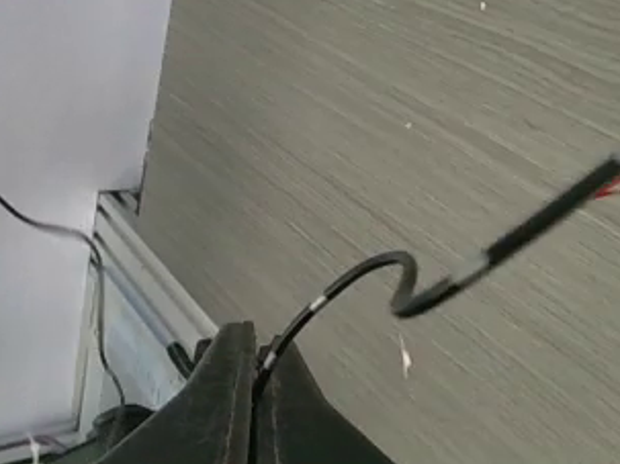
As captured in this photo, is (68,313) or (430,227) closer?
(430,227)

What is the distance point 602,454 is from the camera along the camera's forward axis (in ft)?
1.144

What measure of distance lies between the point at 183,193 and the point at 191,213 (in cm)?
2.0

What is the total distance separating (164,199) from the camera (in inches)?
25.28

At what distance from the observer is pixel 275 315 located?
1.758 ft

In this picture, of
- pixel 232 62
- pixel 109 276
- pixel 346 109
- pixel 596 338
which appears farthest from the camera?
pixel 109 276

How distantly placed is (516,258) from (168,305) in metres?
0.356

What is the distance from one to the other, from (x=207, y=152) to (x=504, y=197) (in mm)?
266

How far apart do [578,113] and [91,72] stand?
17.87 inches

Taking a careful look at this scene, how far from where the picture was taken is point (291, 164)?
1.653ft

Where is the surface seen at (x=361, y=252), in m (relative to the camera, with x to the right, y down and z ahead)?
(0.029, 0.012, 0.461)

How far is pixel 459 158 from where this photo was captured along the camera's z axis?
39.5cm

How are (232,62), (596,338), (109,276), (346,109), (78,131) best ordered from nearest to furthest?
(596,338)
(346,109)
(232,62)
(78,131)
(109,276)

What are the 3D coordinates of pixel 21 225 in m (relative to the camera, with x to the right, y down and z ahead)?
(-0.261, -0.006, 0.713)

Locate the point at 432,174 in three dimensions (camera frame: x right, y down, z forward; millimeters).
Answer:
(62, -29, 411)

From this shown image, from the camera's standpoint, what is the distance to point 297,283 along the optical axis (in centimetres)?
51.1

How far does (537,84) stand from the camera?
35.6 centimetres

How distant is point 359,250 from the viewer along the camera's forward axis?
462 millimetres

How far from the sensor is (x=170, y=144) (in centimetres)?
62.6

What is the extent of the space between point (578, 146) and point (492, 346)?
0.106 metres

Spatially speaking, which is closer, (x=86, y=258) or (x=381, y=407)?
(x=381, y=407)

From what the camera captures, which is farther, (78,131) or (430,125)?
(78,131)

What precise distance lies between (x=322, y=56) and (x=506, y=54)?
132mm
